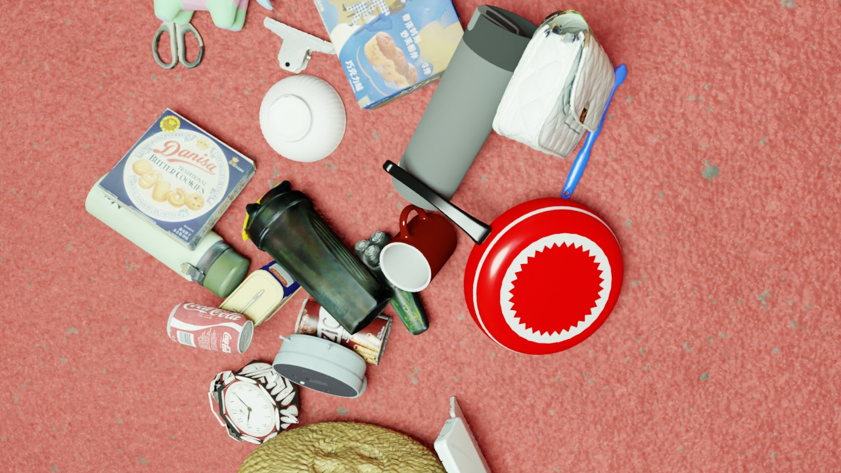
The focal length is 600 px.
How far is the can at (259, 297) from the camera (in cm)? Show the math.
Edges: (224, 309), (274, 260)
Real size ≈ 9.8 cm
Apparent size = √((274 - 224)² + (309 - 260)²) = 70 px
Depth = focal length × real size / apparent size = 600 × 9.8 / 70 = 84.0 cm
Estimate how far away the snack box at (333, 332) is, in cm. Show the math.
Edges: (299, 312), (387, 342)
Real size ≈ 12.9 cm
Apparent size = √((387 - 299)² + (342 - 312)²) = 93 px
Depth = focal length × real size / apparent size = 600 × 12.9 / 93 = 83.2 cm
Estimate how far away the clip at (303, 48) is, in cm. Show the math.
Edges: (263, 22), (335, 52)
Real size ≈ 10.3 cm
Apparent size = √((335 - 263)² + (52 - 22)²) = 78 px
Depth = focal length × real size / apparent size = 600 × 10.3 / 78 = 79.2 cm
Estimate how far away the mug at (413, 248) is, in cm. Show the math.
Edges: (437, 214), (397, 288)
Real size ≈ 10.8 cm
Apparent size = √((437 - 397)² + (288 - 214)²) = 84 px
Depth = focal length × real size / apparent size = 600 × 10.8 / 84 = 77.1 cm
